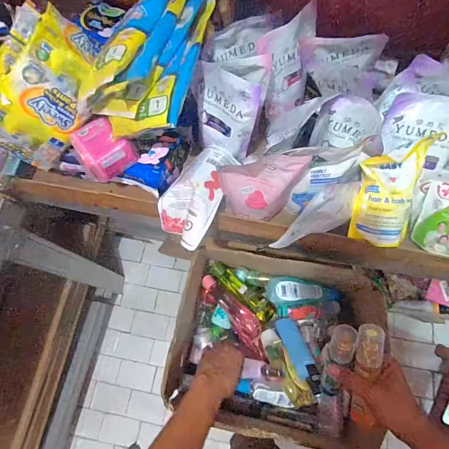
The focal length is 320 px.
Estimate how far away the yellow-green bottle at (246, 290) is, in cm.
68.9
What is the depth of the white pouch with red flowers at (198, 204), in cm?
58.2
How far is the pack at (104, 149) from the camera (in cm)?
54.0
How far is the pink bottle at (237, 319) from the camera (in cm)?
66.7
